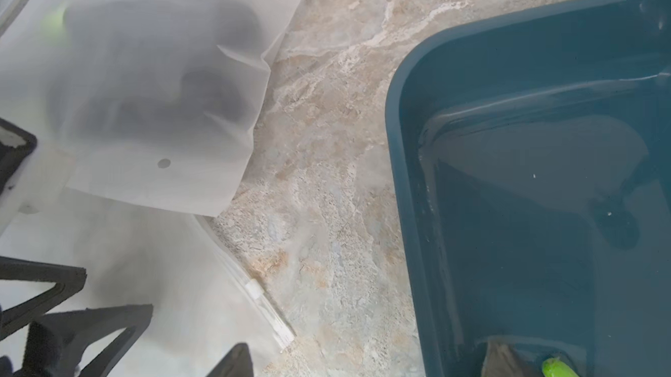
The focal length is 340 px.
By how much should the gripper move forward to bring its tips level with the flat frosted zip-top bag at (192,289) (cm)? 11.5 centimeters more.
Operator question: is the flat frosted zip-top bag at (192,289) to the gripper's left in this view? Yes.
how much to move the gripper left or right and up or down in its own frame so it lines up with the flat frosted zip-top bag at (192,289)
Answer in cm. Go 12.6 centimeters left and 9.3 centimeters down.
